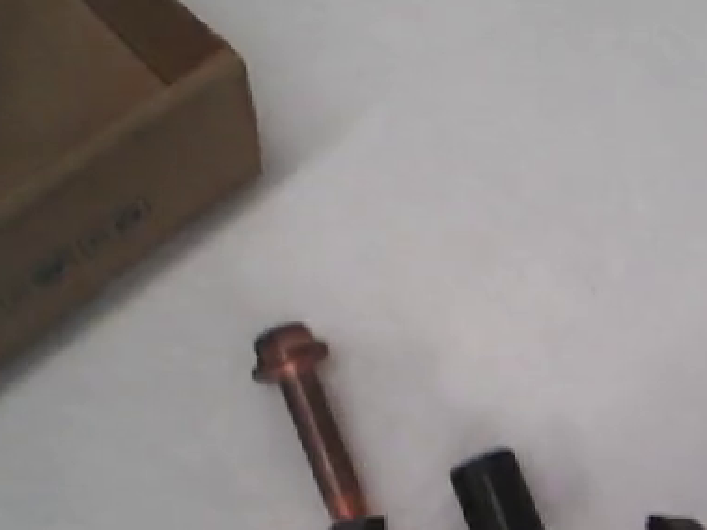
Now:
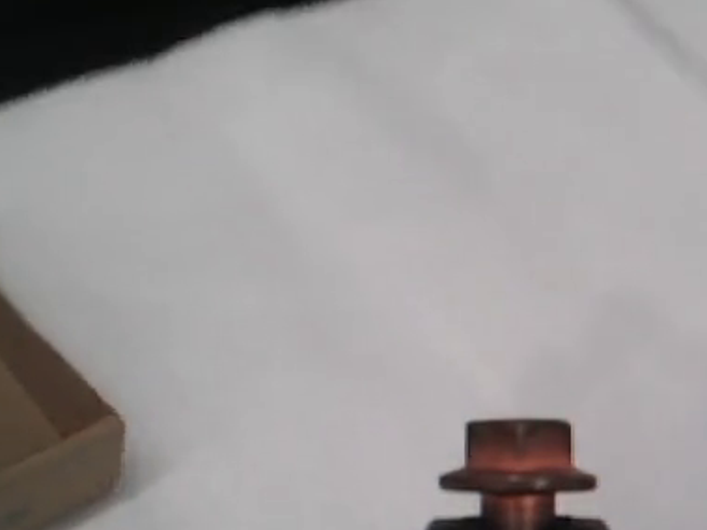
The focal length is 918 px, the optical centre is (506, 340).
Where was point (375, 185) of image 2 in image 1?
out of view
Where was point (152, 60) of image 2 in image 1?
out of view
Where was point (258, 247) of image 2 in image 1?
out of view
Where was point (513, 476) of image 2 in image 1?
moved
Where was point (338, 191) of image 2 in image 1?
out of view
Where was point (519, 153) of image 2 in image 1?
out of view
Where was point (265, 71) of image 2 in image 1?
out of view
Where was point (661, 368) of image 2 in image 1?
out of view
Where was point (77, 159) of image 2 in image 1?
out of view
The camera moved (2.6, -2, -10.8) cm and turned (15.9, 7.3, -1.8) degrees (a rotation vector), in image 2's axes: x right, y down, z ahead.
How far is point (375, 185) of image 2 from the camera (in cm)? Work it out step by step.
Same point in image 1: out of view, so can't triangulate
Depth by eye ~ 45.8 cm
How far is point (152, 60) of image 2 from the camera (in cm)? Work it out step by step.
Same point in image 1: out of view, so can't triangulate
Depth by eye ~ 45.7 cm
